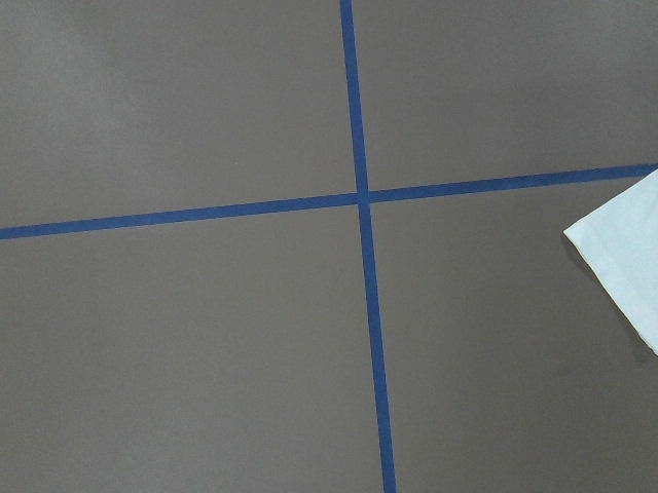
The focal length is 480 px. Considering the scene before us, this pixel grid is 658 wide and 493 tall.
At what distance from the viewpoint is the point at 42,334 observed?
0.421m

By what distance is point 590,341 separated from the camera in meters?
0.381

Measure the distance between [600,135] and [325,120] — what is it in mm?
228

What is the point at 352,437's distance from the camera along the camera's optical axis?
392 mm

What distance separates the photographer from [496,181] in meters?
0.397

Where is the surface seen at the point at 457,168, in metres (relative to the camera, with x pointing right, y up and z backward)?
(0.107, 0.067, -0.400)

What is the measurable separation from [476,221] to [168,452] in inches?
12.74

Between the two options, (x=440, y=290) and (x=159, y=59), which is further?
(x=159, y=59)

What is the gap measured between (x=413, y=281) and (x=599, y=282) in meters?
0.148

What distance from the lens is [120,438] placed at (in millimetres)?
408

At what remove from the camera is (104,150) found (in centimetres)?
42.8

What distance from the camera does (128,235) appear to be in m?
0.420

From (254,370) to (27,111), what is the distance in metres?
0.315

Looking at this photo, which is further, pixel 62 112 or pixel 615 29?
pixel 62 112

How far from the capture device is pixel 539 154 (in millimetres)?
395

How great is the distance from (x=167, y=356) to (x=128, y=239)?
10.8 cm

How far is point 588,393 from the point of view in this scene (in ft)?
1.243

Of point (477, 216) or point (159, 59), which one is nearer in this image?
point (477, 216)

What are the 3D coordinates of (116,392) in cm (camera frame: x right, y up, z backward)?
(-18.3, -12.4, -41.2)

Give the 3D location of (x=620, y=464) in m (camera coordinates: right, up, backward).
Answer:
(0.228, -0.169, -0.373)

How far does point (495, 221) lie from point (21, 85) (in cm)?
44.2
